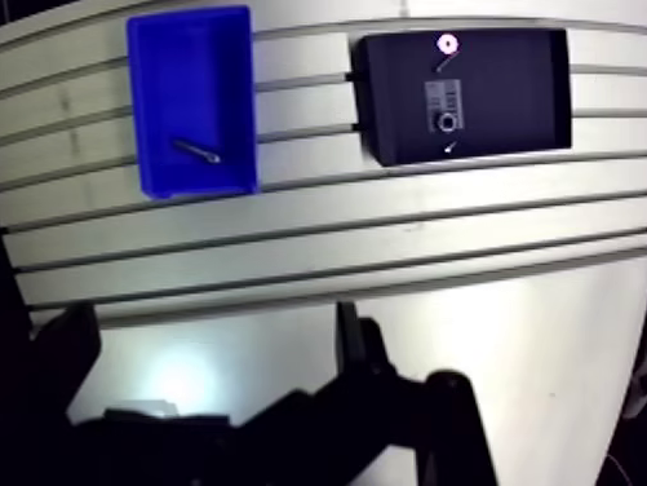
When you look at this photo, can you tell me which of the two, the spot at pixel (x=154, y=278) or the spot at pixel (x=133, y=29), is positioned farther away from the camera that took it?
Between the spot at pixel (x=154, y=278) and the spot at pixel (x=133, y=29), the more distant from the lens is the spot at pixel (x=154, y=278).
When you look at this photo, can you tell me which of the two, the spot at pixel (x=417, y=322) or the spot at pixel (x=167, y=184), is positioned farther away from the camera that took it?
Between the spot at pixel (x=417, y=322) and the spot at pixel (x=167, y=184), the more distant from the lens is the spot at pixel (x=417, y=322).
depth of the spot at pixel (x=41, y=38)
The camera is separated from the spot at pixel (x=41, y=38) by 41.2 centimetres.
Along the viewing direction, how far away is the spot at pixel (x=487, y=40)?
The camera is separated from the spot at pixel (x=487, y=40) by 44.7 centimetres.
Please report the distance between the lens and the spot at pixel (x=107, y=164).
The spot at pixel (x=107, y=164) has a depth from the camera of 47.1 centimetres.
How much is the distance from the spot at pixel (x=107, y=164) to the spot at pixel (x=133, y=29)?
The straight-line distance between the spot at pixel (x=107, y=164) and the spot at pixel (x=133, y=29) is 16.3 centimetres.
